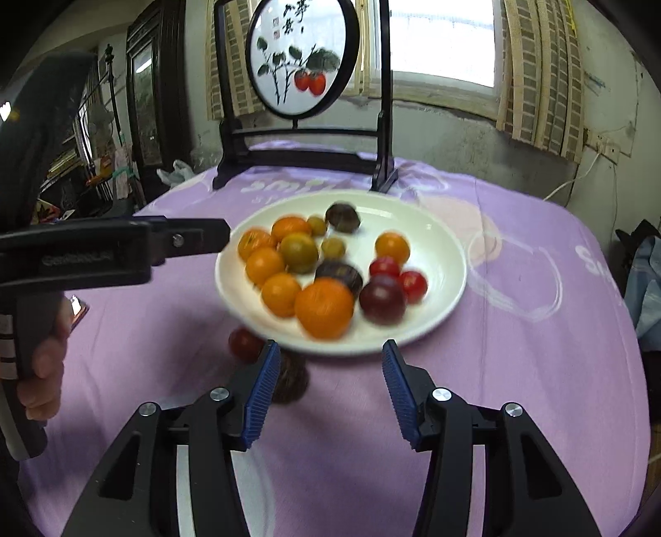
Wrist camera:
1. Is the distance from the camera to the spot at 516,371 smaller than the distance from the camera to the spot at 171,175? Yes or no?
Yes.
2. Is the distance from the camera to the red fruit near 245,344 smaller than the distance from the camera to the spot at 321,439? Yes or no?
No.
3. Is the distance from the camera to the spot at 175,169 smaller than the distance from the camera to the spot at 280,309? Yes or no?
No.
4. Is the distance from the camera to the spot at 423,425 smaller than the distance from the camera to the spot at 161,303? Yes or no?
Yes.
